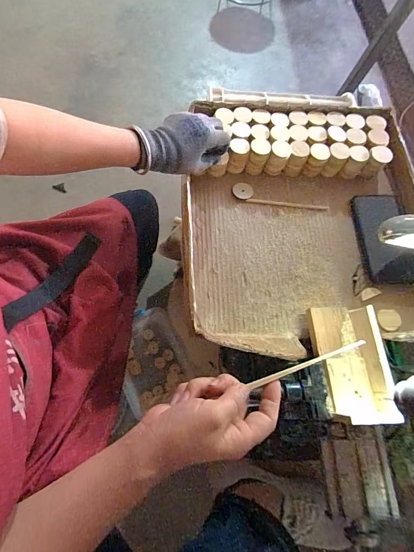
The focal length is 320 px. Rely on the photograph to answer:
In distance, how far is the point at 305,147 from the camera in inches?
22.12

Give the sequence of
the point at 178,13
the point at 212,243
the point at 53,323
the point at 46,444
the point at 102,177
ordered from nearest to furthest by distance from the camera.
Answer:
the point at 46,444, the point at 53,323, the point at 212,243, the point at 102,177, the point at 178,13

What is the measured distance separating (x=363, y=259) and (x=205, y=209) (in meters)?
0.28

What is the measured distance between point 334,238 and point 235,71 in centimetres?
135.8

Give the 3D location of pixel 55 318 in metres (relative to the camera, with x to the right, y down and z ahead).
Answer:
(-0.233, 0.062, 0.473)

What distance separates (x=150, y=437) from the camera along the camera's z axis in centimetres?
31.2

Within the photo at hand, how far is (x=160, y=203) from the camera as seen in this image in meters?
1.20

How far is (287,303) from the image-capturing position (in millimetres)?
528

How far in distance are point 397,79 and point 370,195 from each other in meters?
1.41

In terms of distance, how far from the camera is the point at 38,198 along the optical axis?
1.19 m

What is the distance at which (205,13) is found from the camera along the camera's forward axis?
1.59 meters

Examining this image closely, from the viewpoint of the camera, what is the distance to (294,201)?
580mm

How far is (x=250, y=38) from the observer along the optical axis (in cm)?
158.3

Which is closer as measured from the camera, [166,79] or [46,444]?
[46,444]

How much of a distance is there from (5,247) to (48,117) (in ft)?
0.85

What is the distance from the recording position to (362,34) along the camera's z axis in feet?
5.65

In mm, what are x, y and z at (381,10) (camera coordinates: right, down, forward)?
(958, -1475, 1722)

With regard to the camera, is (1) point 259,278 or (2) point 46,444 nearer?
(2) point 46,444

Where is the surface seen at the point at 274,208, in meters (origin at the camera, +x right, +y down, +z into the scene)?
(0.118, -0.124, 0.571)

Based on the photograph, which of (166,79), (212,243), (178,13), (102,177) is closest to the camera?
(212,243)

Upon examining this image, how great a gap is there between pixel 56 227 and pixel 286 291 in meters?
0.41

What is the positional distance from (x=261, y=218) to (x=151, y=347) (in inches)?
25.45

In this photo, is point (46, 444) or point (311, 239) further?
point (311, 239)
